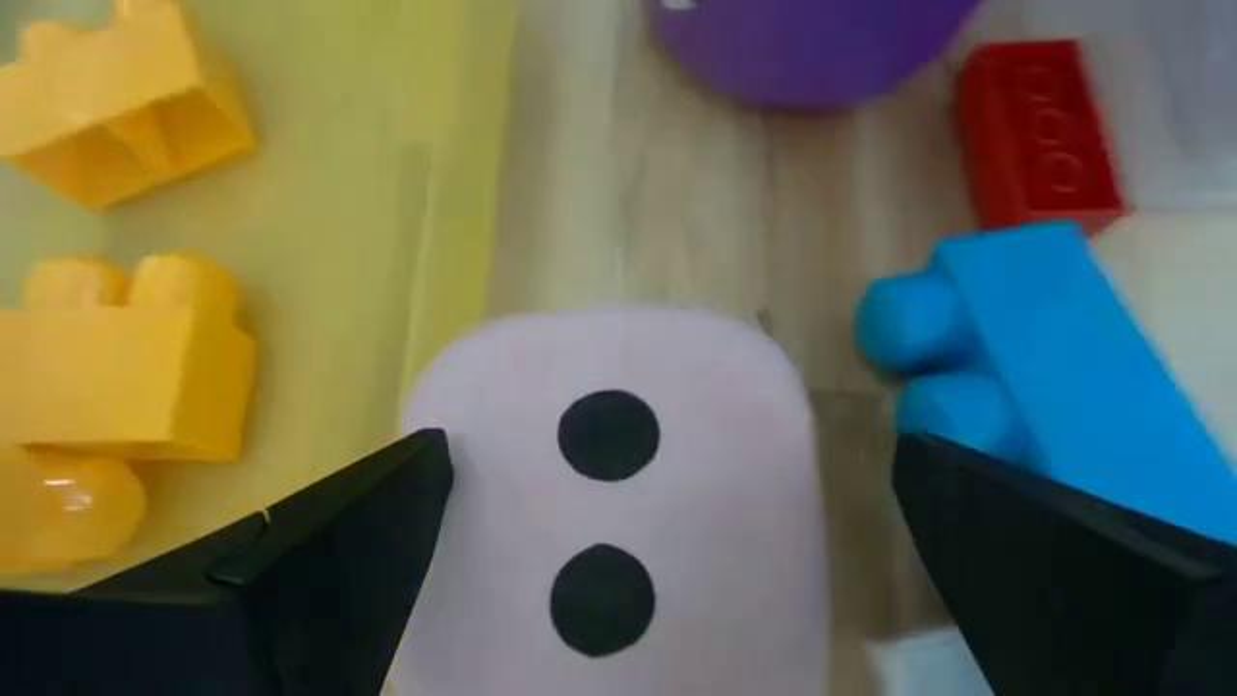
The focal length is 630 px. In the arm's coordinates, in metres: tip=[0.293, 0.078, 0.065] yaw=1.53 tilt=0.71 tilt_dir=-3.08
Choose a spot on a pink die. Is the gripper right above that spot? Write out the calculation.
Pink die: at (615, 492)
Going straight down, the gripper lands at: (680, 462)
Gap right in the image ≈ -0.011 m
Gap up in the image ≈ -0.006 m
Image right, in the arm's axes = (cos(yaw), sin(yaw)) = (cos(1.53), sin(1.53)) = (0.041, 0.999)
Image up, in the arm's axes = (-sin(yaw), cos(yaw)) = (-0.999, 0.041)
Move = gap right · image right + gap up · image up = -0.011 · (0.041, 0.999) + (-0.006) · (-0.999, 0.041) = (0.006, -0.011) m
Target = tip + move = (0.293, 0.078) + (0.006, -0.011) = (0.299, 0.067) m
Length of the move = √(0.006² + (-0.011)²) = 0.013 m
Lined up (within 0.02 m)? 0.013 < 0.02, so yes
